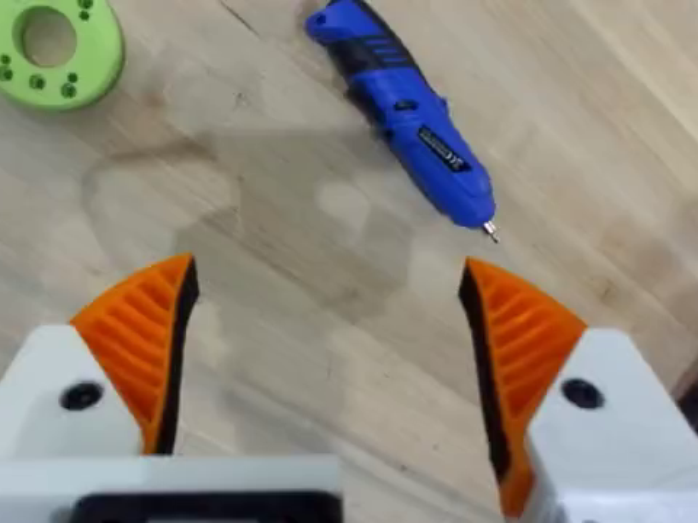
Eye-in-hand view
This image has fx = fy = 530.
depth from camera for the screwdriver
Use a full sentence. Don't guess: give not visible if it isn't shown.
Answer: In this image, the depth of the screwdriver is roughly 344 mm.
